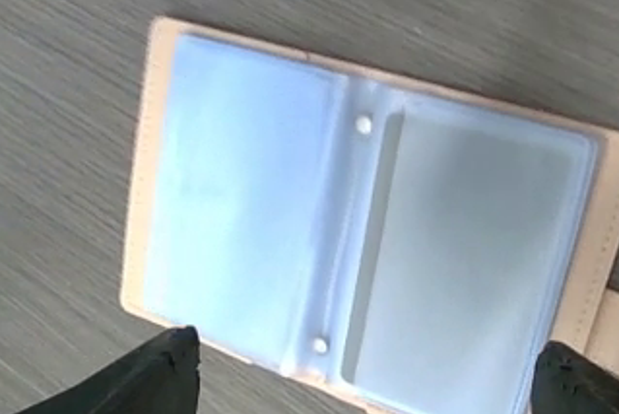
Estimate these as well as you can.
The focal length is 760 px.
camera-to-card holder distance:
22.7 centimetres.
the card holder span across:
10.0 centimetres.
